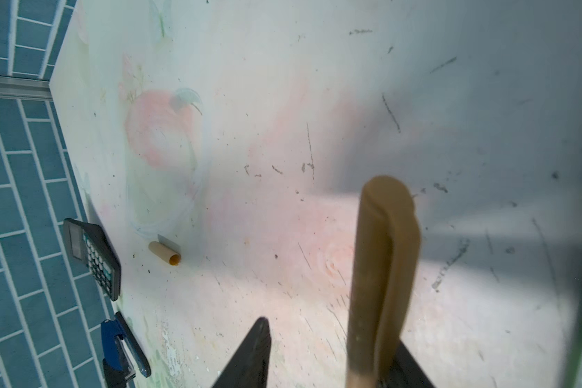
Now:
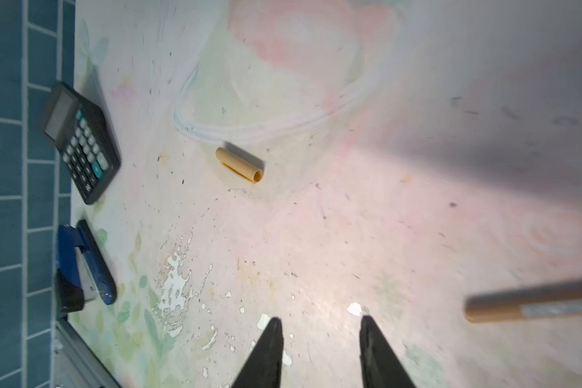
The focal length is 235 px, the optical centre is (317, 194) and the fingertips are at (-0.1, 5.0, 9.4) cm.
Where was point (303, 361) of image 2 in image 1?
out of view
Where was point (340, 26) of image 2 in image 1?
[175, 129]
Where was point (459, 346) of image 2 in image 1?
[324, 382]
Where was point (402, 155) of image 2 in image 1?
[238, 222]
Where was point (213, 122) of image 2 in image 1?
[147, 221]
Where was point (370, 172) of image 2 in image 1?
[227, 240]
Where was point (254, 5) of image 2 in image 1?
[135, 126]
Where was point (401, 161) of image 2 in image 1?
[239, 226]
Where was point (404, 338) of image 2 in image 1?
[293, 379]
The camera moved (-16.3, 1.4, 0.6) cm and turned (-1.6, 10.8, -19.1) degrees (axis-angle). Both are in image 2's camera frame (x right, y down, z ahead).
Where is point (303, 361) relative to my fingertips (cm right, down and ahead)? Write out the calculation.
Match in image 1: out of view, so can't triangulate
Estimated depth ≈ 21.8 cm
Right of the camera ≈ -1.3 cm
Down from the camera ≈ 14.4 cm
Offset = (right, down, depth) − fingertips = (-1.3, 14.4, 21.8) − (-0.1, 5.0, 9.4) = (-1.2, 9.4, 12.4) cm
Is that point where the fingertips would close? no
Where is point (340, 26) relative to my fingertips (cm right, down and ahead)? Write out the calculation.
Match in image 1: (175, 129)
Lens distortion: small
Corrected for the turn = (175, 129) rotated by (1.6, -10.8, 19.1) degrees = (142, 55)
Parallax in x = 142 − 340 = -198 px
Pixels from centre = 142 − 317 = -175 px
Depth = (focal length × move right − pixels from centre × move ahead) / parallax = (235 × (-16.3) − (-175) × 0.6) / (-198) = (-3830.5 − (-105)) / (-198) = -3725.5 / (-198) = 18.8 cm
Right of the camera ≈ 1.8 cm
Down from the camera ≈ -12.6 cm
Offset = (right, down, depth) − fingertips = (1.8, -12.6, 18.8) − (-0.1, 5.0, 9.4) = (1.9, -17.6, 9.4) cm
Is that point where the fingertips would close? no
